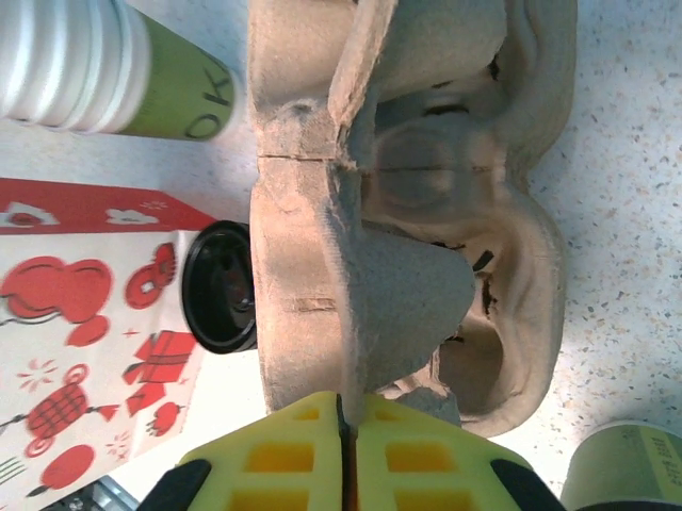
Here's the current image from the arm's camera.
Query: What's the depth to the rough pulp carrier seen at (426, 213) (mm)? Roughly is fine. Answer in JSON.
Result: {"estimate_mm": 165}
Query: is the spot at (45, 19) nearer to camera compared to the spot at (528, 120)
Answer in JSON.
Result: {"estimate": false}
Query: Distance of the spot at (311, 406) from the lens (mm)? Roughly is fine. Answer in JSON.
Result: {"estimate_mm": 82}
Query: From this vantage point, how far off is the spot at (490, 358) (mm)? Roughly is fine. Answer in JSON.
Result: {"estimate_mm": 178}
